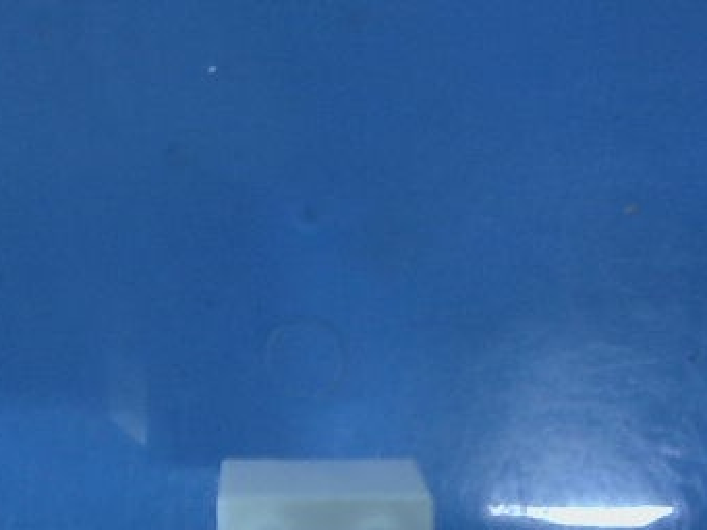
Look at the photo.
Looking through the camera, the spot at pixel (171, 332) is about 8 in away.
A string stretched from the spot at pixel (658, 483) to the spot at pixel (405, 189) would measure 3 in.
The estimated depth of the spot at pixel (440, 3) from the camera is 7 in.
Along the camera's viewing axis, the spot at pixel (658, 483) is 8 in out.
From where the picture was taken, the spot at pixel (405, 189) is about 8 in away.
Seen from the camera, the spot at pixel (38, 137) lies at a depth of 7 in.
